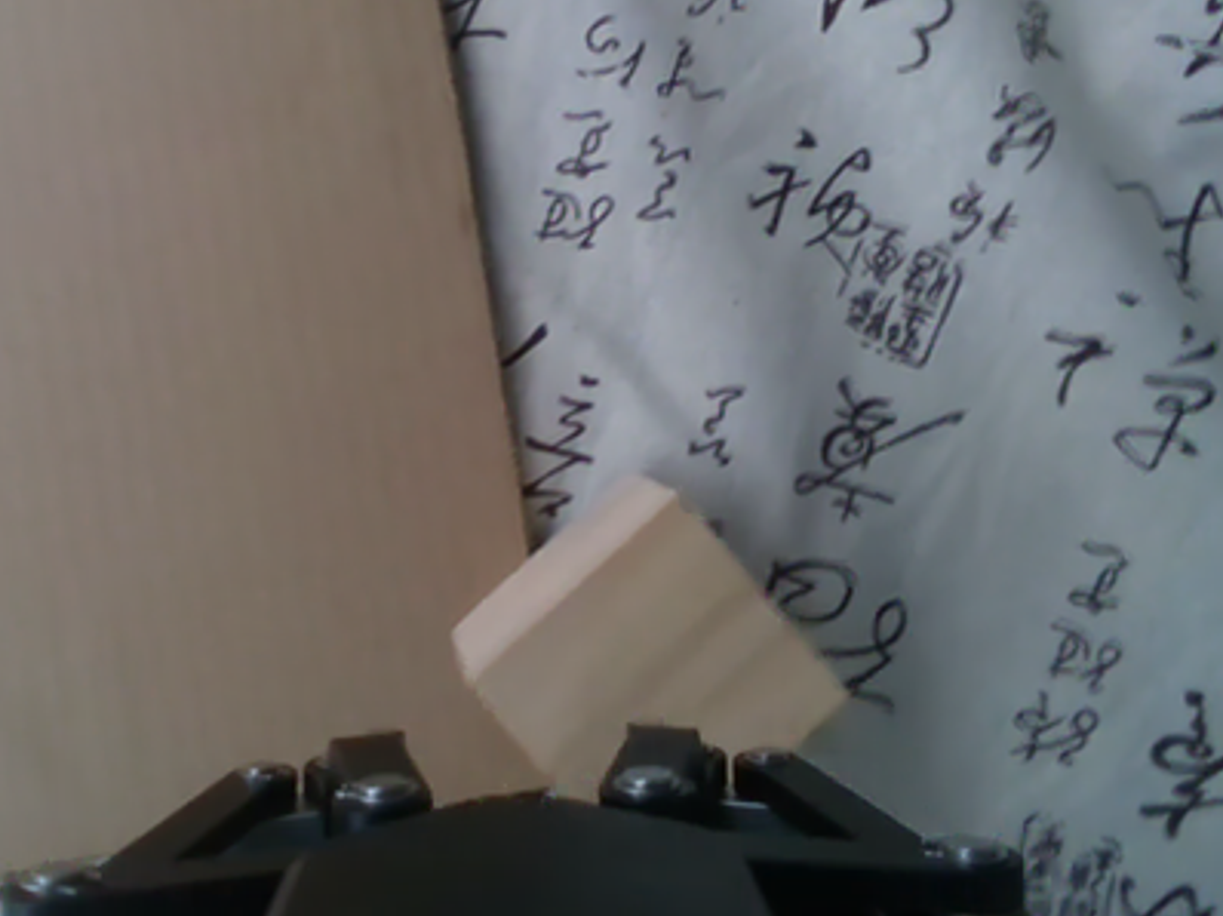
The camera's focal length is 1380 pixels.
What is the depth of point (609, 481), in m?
0.357
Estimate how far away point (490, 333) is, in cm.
35.1
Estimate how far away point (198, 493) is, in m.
0.347
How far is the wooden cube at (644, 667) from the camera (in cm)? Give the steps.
True span ≈ 6.1 cm
Edges: (532, 764), (751, 576)
Apparent span = √((751 - 532)² + (764 - 576)²) = 289 px
Depth = focal length × true span / apparent span = 1380 × 6.1 / 289 = 29.1 cm
